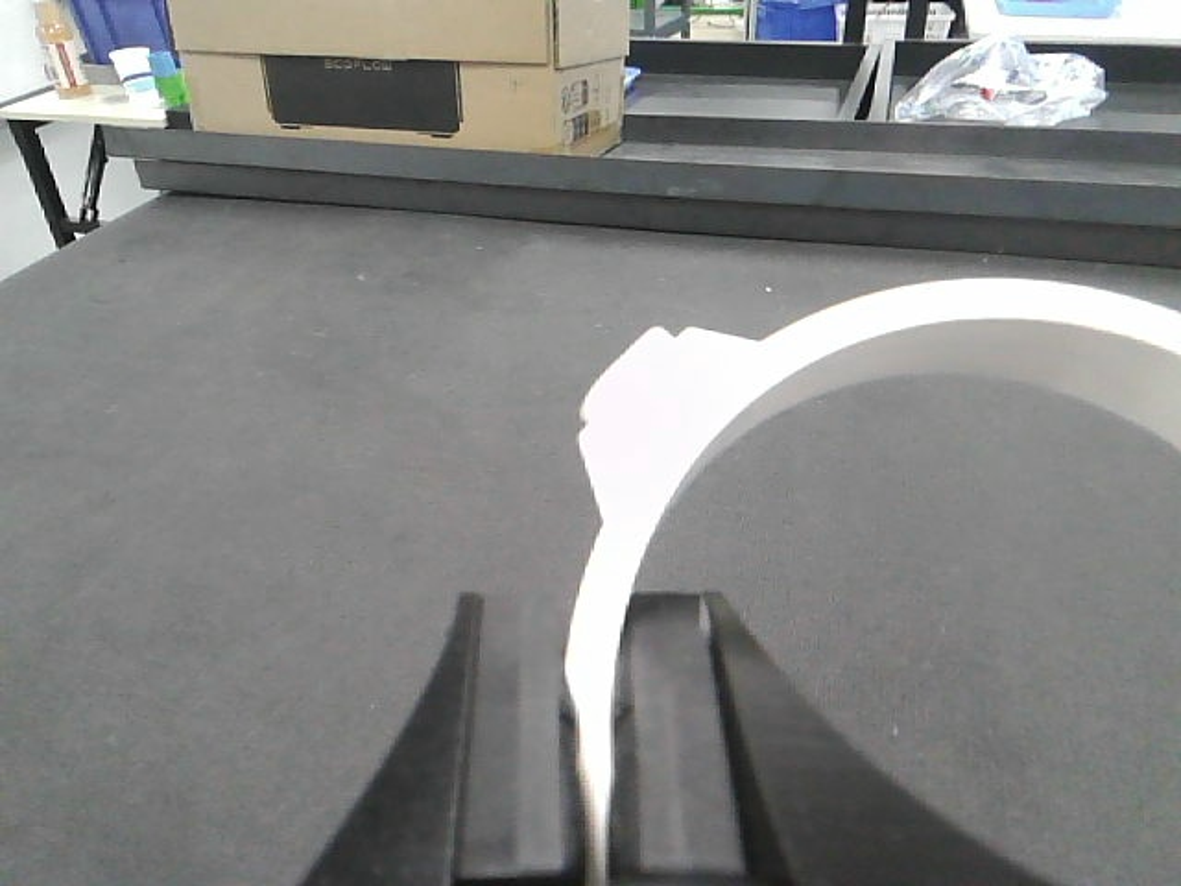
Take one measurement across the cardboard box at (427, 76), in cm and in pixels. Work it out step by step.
Real size ≈ 50.9 cm
Edges: (187, 76), (620, 76)
Size in the image = 620 - 187 = 433 px
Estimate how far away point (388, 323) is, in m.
0.830
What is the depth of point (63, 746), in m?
0.459
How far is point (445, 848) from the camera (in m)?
0.072
